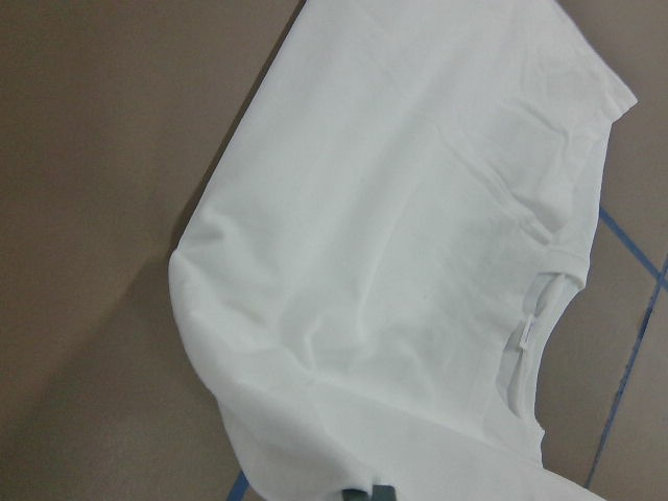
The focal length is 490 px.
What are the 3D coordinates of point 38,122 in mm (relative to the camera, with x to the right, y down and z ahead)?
(-147, -65, 239)

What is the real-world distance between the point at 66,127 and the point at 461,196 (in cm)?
27.9

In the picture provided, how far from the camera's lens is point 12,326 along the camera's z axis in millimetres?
243

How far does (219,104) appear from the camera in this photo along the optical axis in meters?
0.28

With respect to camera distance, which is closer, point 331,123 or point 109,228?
point 109,228

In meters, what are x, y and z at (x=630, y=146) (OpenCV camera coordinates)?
(0.313, -0.113, 0.511)

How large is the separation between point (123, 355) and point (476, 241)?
278mm

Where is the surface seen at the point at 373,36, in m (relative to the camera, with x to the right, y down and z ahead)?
(0.026, -0.149, 0.333)

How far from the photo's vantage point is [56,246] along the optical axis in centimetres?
24.9

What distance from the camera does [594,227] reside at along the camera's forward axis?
47.7 centimetres

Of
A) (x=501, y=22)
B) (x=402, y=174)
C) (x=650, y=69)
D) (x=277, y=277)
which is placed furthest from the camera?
(x=650, y=69)

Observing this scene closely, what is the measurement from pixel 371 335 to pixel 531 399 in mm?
206

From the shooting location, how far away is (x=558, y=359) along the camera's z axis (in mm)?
478

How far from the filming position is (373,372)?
1.165 feet

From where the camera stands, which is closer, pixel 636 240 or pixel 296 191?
pixel 296 191

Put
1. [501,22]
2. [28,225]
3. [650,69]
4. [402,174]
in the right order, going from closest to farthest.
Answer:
[28,225] → [402,174] → [501,22] → [650,69]

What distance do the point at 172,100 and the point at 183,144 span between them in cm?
2.4

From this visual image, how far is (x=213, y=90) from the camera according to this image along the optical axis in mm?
283

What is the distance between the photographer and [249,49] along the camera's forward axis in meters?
0.29

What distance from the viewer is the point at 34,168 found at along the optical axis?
0.24 m

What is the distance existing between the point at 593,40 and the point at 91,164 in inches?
17.99

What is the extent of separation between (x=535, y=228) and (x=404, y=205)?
0.15m
